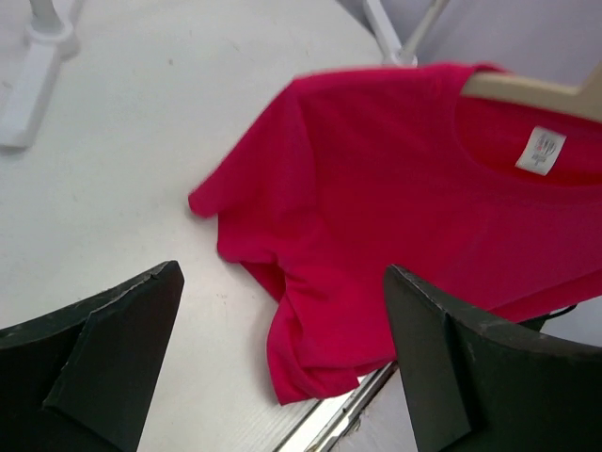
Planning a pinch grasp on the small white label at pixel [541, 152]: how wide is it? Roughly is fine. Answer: 26 mm
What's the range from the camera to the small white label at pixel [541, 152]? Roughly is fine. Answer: 293 mm
